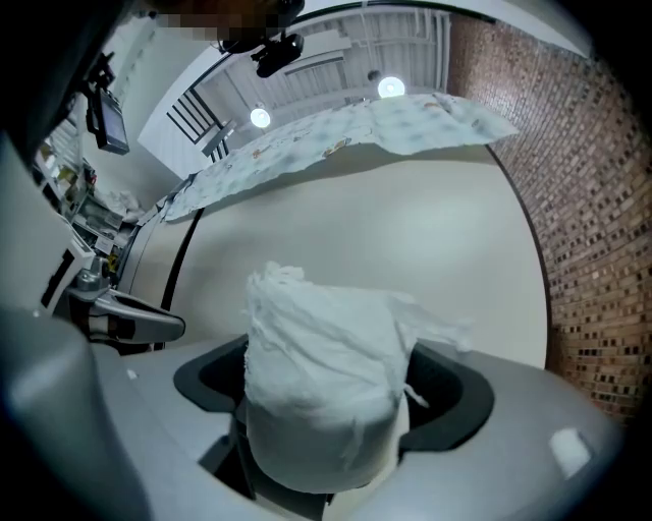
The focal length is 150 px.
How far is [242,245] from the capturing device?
30.1 cm

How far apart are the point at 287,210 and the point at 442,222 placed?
0.263m

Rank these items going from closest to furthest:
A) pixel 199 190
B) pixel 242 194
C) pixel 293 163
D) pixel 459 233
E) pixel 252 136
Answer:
pixel 459 233 → pixel 293 163 → pixel 242 194 → pixel 199 190 → pixel 252 136

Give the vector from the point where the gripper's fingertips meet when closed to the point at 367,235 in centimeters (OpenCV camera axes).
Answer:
(6.3, -8.7, 10.2)

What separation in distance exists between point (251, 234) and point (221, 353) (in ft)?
0.932

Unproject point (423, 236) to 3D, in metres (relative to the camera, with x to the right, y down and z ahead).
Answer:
(0.124, -0.031, 0.179)

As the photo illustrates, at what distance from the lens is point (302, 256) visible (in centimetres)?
23.4

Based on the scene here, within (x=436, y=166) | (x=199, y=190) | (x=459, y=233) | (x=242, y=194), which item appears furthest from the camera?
(x=199, y=190)

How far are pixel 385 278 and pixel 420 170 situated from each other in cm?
20.1

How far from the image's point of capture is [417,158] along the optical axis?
229 millimetres

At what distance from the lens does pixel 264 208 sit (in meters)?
0.322

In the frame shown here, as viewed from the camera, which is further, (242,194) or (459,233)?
(242,194)

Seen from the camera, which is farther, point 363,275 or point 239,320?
point 239,320

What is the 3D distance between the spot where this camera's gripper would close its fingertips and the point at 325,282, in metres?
0.101

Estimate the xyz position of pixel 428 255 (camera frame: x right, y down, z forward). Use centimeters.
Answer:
(12.4, -0.5, 16.9)

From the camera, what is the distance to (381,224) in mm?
207

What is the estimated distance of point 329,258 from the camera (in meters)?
0.216

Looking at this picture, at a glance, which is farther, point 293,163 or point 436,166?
point 293,163

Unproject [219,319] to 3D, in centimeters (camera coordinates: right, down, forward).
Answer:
(-20.7, 11.3, 25.1)

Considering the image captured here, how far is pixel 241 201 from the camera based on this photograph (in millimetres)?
377

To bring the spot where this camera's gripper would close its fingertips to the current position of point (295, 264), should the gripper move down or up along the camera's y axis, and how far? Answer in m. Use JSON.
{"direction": "up", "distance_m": 0.047}

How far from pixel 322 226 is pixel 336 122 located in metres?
0.360

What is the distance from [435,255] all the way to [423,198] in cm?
9.2

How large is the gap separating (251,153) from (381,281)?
0.650 metres

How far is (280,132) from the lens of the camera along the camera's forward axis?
0.484 metres

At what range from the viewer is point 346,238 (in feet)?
0.715

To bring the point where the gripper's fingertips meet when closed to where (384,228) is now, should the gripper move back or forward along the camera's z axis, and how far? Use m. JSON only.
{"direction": "forward", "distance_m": 0.097}
